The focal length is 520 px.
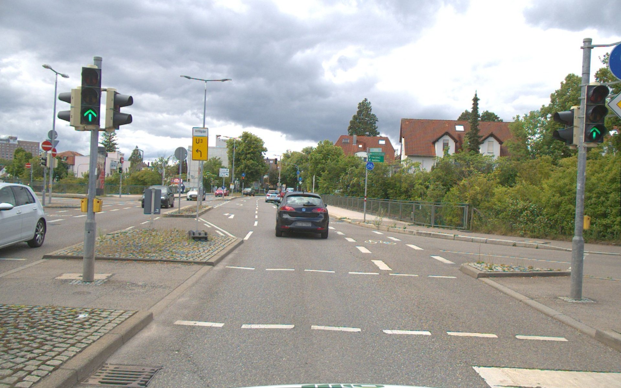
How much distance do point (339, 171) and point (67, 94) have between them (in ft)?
184

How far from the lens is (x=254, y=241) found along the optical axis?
15094 mm

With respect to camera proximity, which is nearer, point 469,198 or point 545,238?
point 545,238

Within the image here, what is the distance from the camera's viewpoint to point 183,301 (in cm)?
693

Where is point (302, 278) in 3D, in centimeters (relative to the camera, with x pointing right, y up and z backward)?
(-23, -144, -899)

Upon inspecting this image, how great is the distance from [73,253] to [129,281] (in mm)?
2900

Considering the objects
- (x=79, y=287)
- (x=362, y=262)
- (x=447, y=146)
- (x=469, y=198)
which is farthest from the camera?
(x=447, y=146)

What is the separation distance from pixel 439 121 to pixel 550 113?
20.8 m

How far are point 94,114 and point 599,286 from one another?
8.66m

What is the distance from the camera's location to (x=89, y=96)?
24.9ft

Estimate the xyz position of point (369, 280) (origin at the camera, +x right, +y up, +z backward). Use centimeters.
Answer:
(95, -149, -910)

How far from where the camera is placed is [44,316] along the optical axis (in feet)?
17.9

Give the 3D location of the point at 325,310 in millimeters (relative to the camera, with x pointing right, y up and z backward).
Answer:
(126, -1482, -6781)

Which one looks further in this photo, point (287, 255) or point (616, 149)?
point (616, 149)

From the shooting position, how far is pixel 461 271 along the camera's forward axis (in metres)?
10.7

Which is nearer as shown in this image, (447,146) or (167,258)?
(167,258)

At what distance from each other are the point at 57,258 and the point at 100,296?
3.81 meters

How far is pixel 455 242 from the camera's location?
18364 mm

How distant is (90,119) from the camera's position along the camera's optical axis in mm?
7573

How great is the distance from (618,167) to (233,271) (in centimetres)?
1432

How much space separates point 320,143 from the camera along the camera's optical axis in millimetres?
70468

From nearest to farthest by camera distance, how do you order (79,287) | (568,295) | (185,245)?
1. (79,287)
2. (568,295)
3. (185,245)

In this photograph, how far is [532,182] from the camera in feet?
65.5
